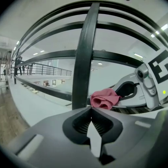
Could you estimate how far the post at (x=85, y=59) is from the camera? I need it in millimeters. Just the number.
166
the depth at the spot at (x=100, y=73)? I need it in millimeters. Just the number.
1405
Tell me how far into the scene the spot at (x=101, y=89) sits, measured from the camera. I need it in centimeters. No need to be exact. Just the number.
143
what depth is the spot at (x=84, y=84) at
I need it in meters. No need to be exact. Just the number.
0.18
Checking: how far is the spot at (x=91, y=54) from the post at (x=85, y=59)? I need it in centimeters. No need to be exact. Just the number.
3
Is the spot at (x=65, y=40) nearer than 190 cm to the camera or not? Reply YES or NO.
NO.
